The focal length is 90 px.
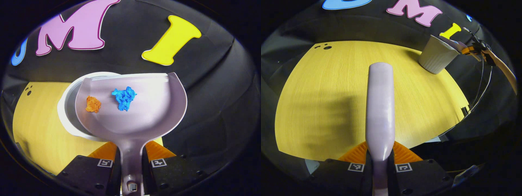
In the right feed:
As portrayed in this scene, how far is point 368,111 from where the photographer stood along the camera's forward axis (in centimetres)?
11.1

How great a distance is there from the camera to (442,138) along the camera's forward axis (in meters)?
1.181

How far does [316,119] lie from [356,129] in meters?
0.127

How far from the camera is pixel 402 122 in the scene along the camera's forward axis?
28.1 cm

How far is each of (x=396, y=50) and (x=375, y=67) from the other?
52.8cm

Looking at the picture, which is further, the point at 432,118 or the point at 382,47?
the point at 382,47

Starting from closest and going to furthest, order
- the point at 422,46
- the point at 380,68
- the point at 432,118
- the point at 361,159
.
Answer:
the point at 361,159 < the point at 380,68 < the point at 432,118 < the point at 422,46

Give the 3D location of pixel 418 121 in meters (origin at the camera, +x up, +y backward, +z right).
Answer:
(-0.092, -0.305, 0.097)

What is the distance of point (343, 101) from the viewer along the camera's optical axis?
24.8cm

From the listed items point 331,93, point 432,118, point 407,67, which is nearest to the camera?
point 331,93

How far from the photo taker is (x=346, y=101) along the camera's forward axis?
9.88 inches

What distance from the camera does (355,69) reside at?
0.332 meters

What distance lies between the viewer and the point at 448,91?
50.1 centimetres

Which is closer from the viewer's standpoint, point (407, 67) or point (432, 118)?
point (432, 118)

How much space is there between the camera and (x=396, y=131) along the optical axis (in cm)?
25.8

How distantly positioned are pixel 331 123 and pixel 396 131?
7.50 inches

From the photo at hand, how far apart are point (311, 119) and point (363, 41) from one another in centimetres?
60.7

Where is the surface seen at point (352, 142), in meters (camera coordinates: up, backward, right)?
(-0.132, -0.196, -0.098)

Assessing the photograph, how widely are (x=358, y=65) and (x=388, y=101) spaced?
316mm

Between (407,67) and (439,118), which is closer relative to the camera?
(439,118)

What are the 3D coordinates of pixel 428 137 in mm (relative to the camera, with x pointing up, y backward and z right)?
(-159, -284, 139)

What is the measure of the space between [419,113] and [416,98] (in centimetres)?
6.7

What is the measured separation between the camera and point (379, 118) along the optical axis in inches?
4.25
